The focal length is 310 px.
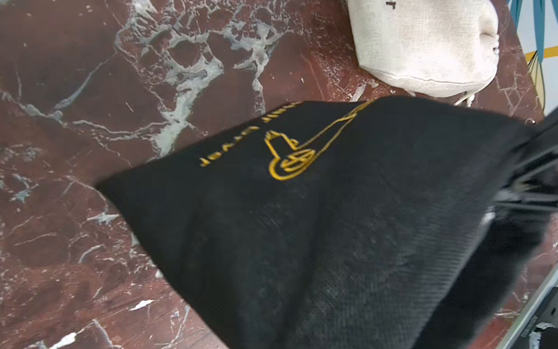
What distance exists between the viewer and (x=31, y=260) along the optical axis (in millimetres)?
213

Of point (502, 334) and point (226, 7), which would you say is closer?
point (226, 7)

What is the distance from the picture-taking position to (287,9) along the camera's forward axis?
330 mm

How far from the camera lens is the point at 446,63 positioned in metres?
0.322

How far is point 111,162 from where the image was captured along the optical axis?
243mm

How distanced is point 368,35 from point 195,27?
150mm

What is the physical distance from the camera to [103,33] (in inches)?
10.17

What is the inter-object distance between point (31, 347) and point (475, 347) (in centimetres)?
46.2

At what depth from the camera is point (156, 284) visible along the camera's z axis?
239 millimetres

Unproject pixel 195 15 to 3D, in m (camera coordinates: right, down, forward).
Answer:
(-0.072, -0.128, 0.290)

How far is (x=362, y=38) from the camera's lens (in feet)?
0.879

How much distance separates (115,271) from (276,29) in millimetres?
252

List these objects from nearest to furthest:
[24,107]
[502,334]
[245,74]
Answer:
[24,107]
[245,74]
[502,334]

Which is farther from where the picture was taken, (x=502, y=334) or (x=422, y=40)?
(x=502, y=334)

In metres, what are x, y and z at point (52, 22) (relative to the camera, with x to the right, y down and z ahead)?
(-0.164, -0.102, 0.246)

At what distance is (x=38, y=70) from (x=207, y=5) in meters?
0.142

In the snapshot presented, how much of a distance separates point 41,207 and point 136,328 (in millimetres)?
104

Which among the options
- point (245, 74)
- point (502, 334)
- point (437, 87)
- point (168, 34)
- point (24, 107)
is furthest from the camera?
point (502, 334)

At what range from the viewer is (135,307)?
23.0 cm

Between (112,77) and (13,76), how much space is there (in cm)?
6.0

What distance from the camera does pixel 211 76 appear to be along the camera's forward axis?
0.941 ft

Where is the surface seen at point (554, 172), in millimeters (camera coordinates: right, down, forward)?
(123, -1, 130)

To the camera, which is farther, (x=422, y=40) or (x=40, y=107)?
(x=422, y=40)
